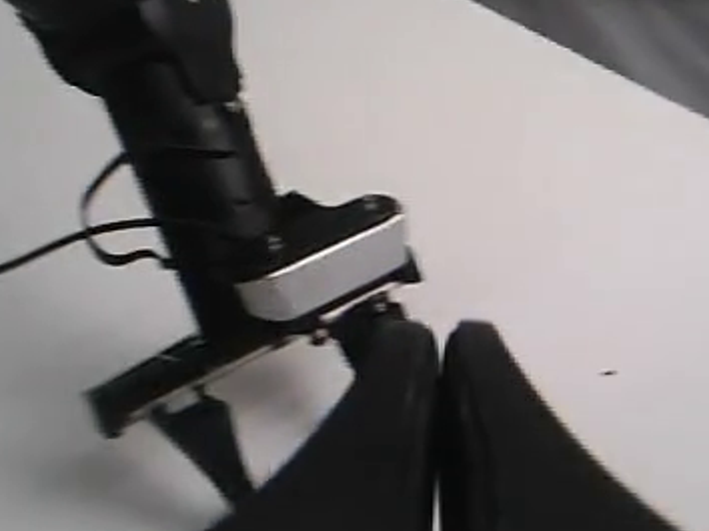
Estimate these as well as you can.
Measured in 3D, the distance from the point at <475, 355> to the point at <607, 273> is 524 millimeters.
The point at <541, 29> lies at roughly 1428 millimeters from the camera.
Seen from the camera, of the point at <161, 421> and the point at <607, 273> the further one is the point at <607, 273>.
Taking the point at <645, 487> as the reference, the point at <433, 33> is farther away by 353 millimeters.
